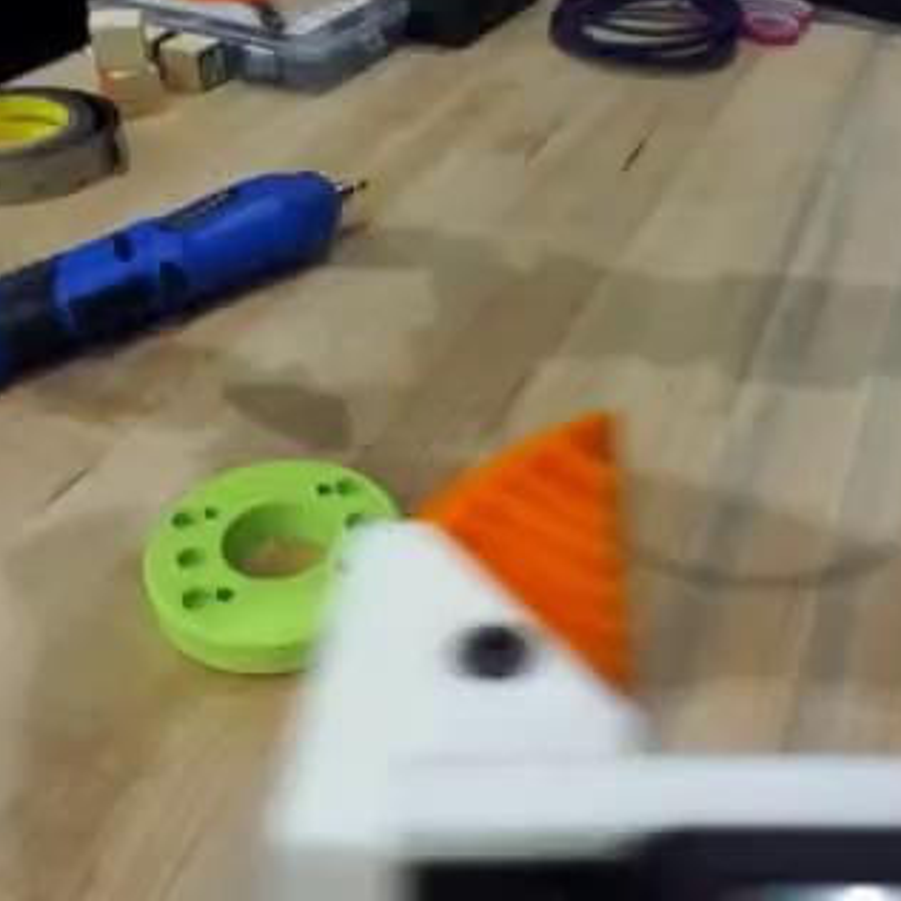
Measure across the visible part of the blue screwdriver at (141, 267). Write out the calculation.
Real size ≈ 4.5 cm
Opposite edges: (125, 227), (162, 320)
Size in the image = √((162 - 125)² + (320 - 227)²) = 100 px
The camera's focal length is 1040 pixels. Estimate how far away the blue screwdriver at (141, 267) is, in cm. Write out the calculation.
Depth = focal length · real size / size in the image = 1040 · 4.5 / 100 = 46.8 cm
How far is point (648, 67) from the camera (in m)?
0.796
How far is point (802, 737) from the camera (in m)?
0.332
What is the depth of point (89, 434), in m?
0.427
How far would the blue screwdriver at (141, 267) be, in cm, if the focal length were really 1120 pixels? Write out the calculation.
Depth = focal length · real size / size in the image = 1120 · 4.5 / 100 = 50.4 cm
